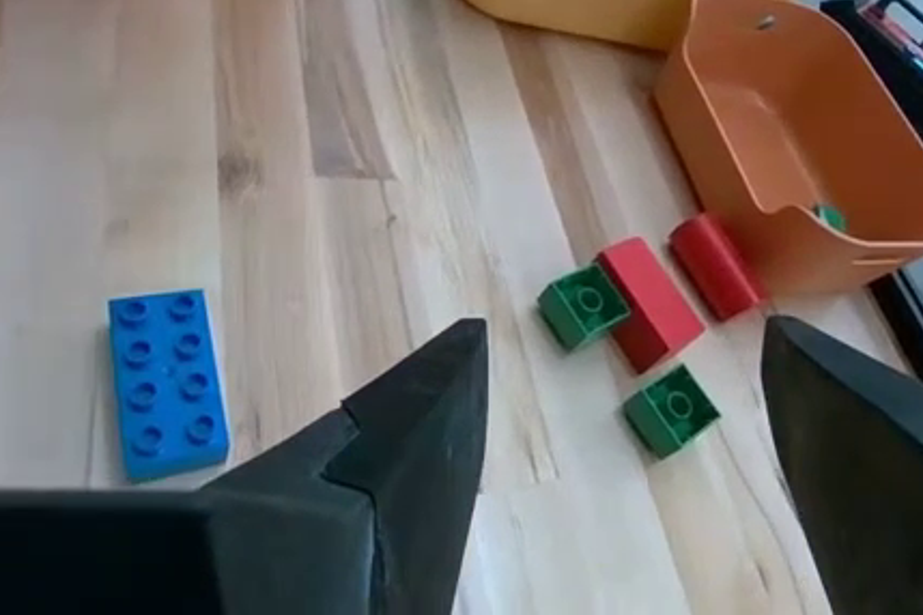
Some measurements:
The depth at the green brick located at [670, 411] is 32.3 cm.
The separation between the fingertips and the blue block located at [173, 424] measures 19.7 cm.
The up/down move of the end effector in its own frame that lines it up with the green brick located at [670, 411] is 13.6 cm down.
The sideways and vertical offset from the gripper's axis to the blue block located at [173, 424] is 14.3 cm left and 9.0 cm down.
